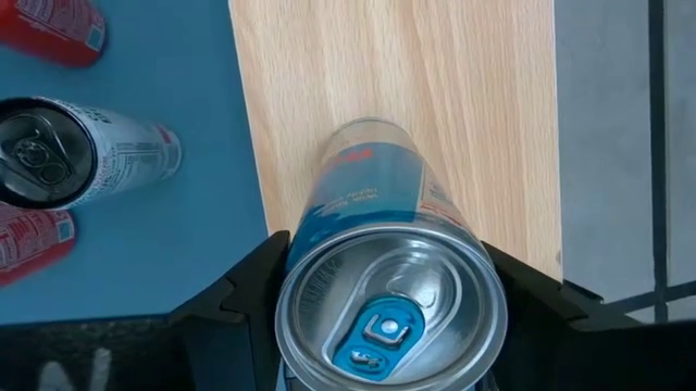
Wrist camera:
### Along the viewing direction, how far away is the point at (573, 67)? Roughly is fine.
About 1.27m

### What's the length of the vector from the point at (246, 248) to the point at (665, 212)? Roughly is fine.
About 1.80m

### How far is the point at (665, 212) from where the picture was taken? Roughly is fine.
About 1.46m

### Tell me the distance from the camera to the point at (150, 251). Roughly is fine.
About 0.34m

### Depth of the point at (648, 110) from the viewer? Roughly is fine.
About 1.36m

